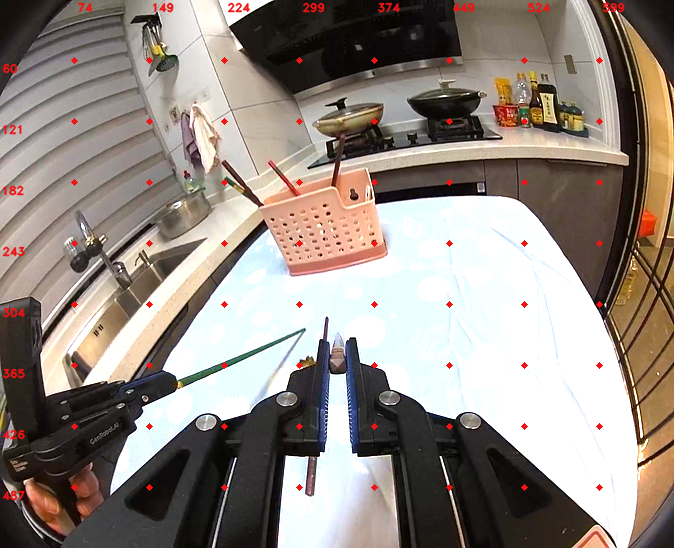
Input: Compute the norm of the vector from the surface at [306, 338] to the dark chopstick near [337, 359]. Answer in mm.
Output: Taking depth into account, the surface at [306, 338] and the dark chopstick near [337, 359] are 238 millimeters apart.
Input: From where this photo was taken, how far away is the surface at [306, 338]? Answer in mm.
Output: The depth of the surface at [306, 338] is 350 millimeters.
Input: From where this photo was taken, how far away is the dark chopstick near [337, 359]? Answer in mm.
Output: The distance between the lens and the dark chopstick near [337, 359] is 119 millimeters.
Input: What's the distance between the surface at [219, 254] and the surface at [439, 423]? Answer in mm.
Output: The distance separating the surface at [219, 254] and the surface at [439, 423] is roughly 633 millimeters.
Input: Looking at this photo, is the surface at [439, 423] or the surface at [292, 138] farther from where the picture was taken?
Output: Between the surface at [439, 423] and the surface at [292, 138], the greater distance from the camera belongs to the surface at [292, 138].
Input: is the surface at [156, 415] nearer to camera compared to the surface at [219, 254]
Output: Yes.
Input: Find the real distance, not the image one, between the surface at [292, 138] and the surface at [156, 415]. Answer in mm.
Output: The real-world distance between the surface at [292, 138] and the surface at [156, 415] is approximately 1276 millimeters.
